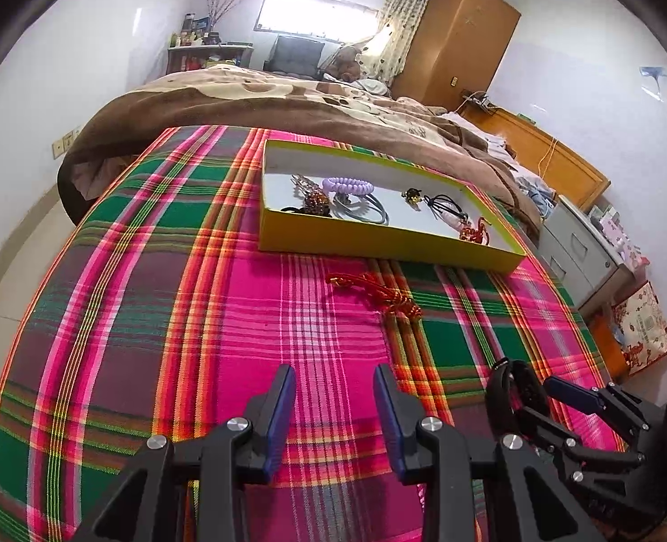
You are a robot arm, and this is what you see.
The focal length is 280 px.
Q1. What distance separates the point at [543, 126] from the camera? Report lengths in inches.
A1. 49.4 in

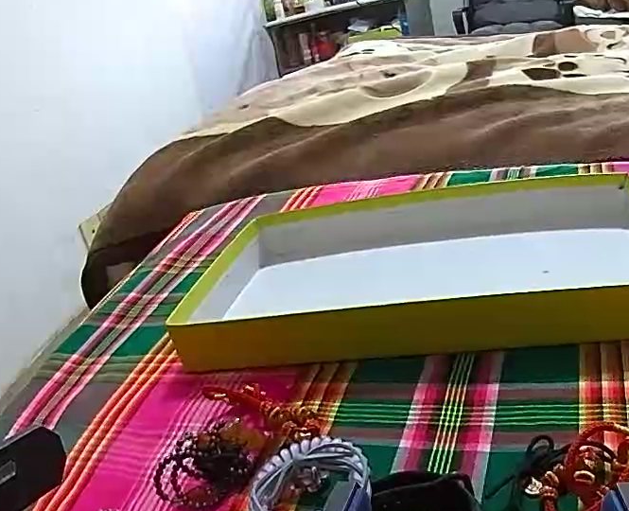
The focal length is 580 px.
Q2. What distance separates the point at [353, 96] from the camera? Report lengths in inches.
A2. 42.7 in

